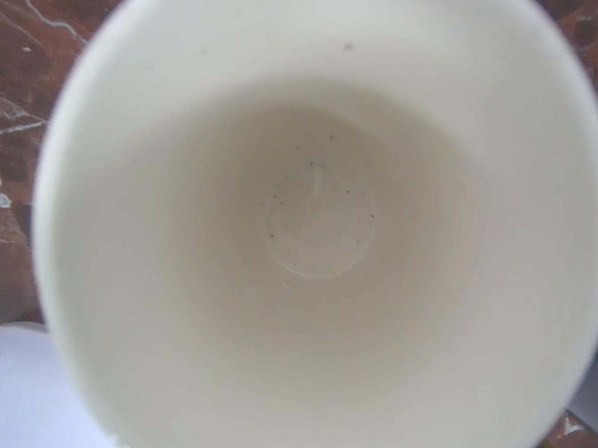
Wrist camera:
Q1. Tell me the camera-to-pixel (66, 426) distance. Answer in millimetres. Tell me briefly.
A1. Depth: 159 mm.

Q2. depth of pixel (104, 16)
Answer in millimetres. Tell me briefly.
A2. That's 145 mm.

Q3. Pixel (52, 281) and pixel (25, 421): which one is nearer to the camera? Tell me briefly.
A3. Pixel (52, 281) is closest.

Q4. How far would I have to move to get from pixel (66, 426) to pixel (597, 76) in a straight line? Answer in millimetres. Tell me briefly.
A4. About 296 mm.

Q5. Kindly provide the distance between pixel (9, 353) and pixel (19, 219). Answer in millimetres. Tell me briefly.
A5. About 60 mm apart.

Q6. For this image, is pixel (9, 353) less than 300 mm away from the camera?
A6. Yes.

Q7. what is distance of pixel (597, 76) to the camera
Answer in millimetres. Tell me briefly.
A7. Pixel (597, 76) sits about 143 mm away.

